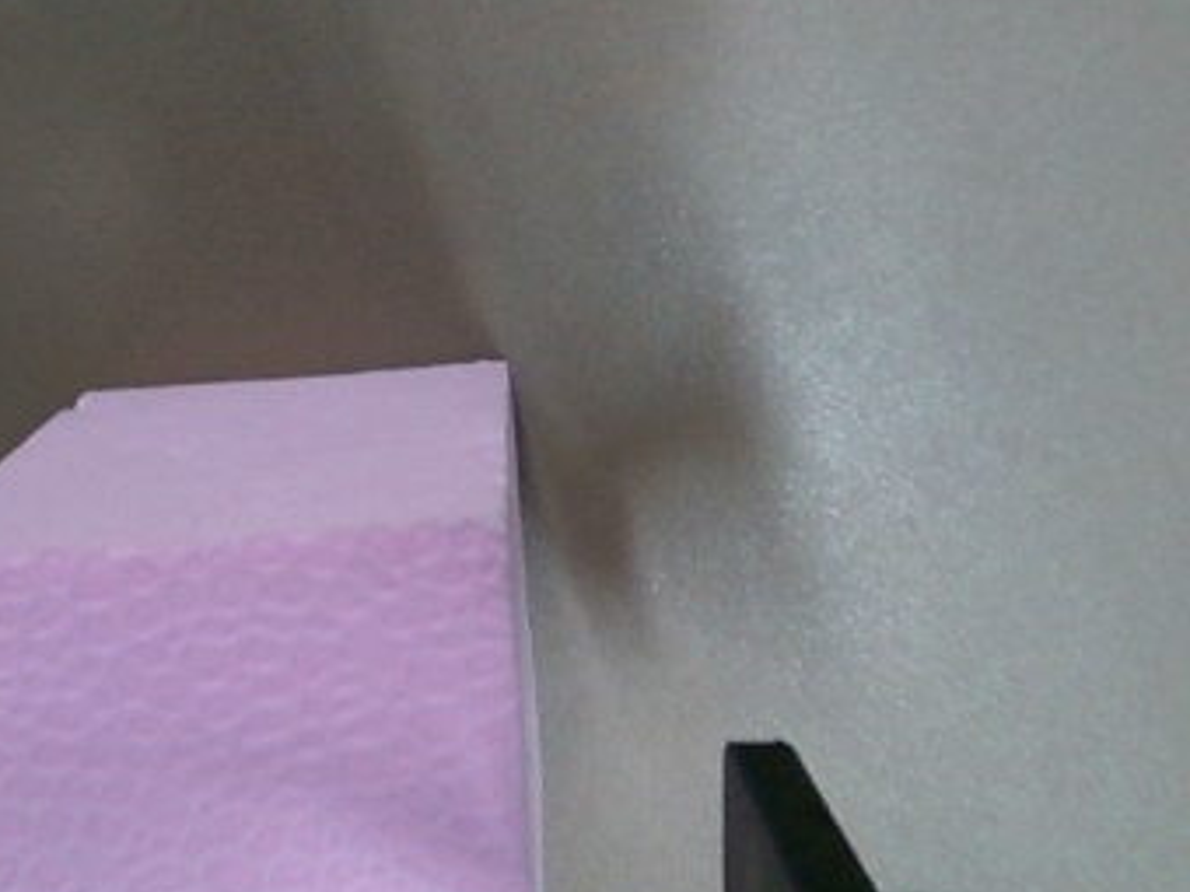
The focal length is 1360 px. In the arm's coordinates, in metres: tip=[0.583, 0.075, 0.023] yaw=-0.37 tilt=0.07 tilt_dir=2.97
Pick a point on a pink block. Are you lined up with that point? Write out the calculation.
Pink block: at (232, 743)
Where the gripper would land: (328, 763)
Gap right in the image ≈ -0.004 m
Gap up in the image ≈ 0.021 m
Image right, in the arm's axes = (cos(yaw), sin(yaw)) = (cos(-0.37), sin(-0.37)) = (0.932, -0.362)
Image up, in the arm's axes = (-sin(yaw), cos(yaw)) = (0.362, 0.932)
Move = gap right × image right + gap up × image up = -0.004 × (0.932, -0.362) + 0.021 × (0.362, 0.932) = (0.004, 0.021) m
Goal = tip + move = (0.583, 0.075) + (0.004, 0.021) = (0.587, 0.096) m
Distance to move = √(0.004² + 0.021²) = 0.021 m
Lined up (within 0.02 m)? 0.021 ≥ 0.02, so no
